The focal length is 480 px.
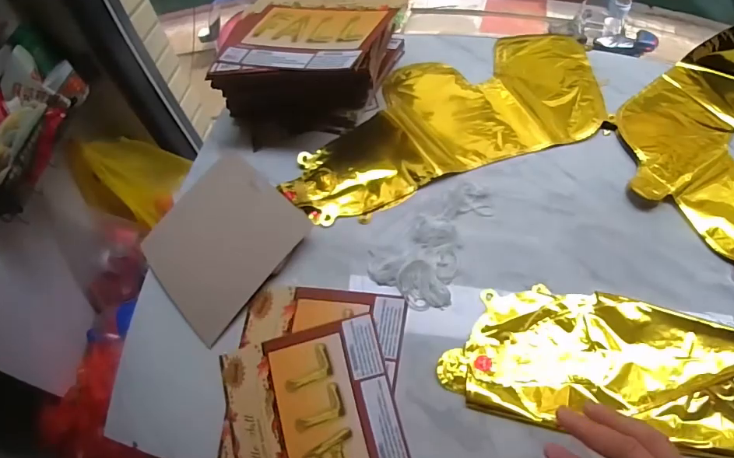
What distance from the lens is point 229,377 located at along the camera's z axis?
0.440m

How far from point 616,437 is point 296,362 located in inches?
11.37

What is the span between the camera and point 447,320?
423mm

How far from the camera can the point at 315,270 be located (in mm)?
476

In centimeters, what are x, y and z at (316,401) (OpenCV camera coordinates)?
(-5.1, 15.1, 41.2)

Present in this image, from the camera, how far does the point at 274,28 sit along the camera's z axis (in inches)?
21.67

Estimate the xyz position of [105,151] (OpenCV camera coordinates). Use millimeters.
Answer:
(-567, -180, 907)

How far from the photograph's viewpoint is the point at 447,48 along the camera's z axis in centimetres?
61.7

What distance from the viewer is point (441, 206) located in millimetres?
478

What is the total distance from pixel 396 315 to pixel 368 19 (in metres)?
0.328

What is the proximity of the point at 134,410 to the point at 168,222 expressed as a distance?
0.220 metres

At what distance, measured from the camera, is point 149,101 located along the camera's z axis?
36.06 inches

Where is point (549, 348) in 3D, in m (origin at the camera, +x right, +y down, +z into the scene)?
(0.157, 0.103, 0.386)

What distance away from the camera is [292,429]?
0.403 meters

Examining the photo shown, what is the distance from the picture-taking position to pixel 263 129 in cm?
58.6
